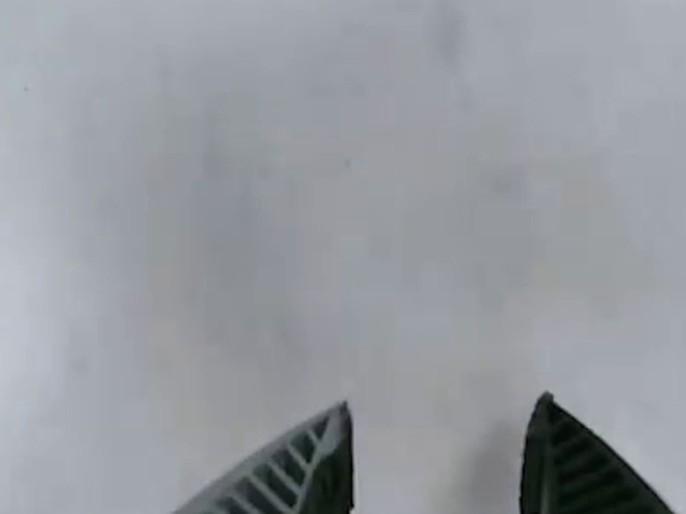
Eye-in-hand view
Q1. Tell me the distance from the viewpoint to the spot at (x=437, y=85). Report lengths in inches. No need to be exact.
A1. 6 in.

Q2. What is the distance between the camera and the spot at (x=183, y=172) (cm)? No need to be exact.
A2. 17 cm.

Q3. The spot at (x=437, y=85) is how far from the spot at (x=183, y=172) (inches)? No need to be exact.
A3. 2 in.

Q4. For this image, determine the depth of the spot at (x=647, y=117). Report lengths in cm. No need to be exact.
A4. 14 cm.

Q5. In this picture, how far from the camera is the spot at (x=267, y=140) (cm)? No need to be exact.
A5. 16 cm.

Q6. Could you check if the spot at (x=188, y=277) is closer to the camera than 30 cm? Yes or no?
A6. Yes.

